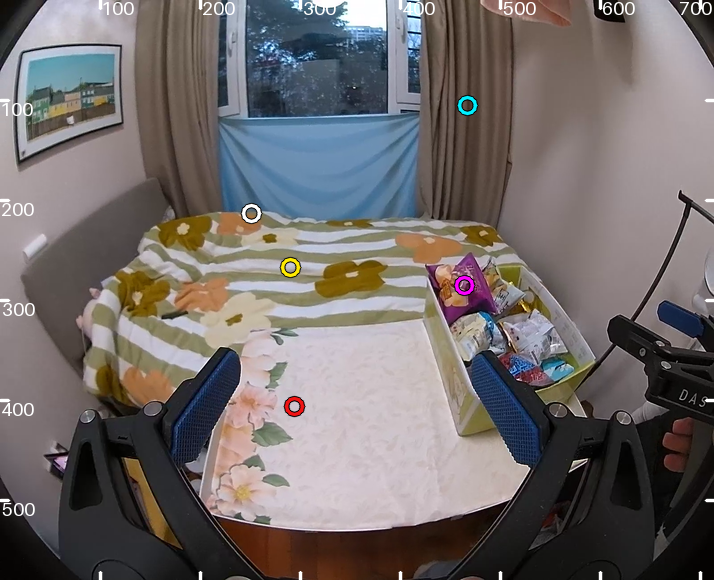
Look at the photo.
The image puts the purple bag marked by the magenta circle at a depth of 0.46 m.
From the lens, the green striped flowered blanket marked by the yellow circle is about 1.09 m away.
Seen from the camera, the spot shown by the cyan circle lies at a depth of 1.25 m.
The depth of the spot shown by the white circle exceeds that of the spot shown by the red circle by 0.97 m.
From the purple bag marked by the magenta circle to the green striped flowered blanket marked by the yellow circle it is 0.78 m.
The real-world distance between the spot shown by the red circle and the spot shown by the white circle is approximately 1.21 m.
